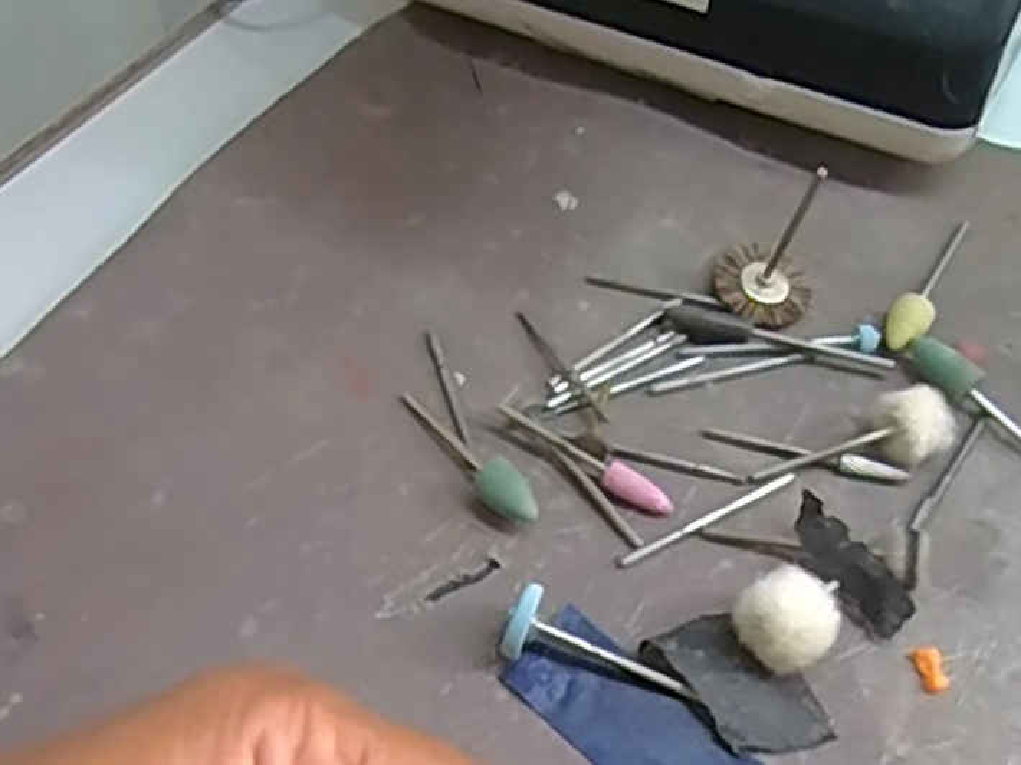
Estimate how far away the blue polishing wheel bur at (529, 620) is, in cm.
20.4
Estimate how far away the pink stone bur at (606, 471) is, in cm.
23.7
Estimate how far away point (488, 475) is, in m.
0.233
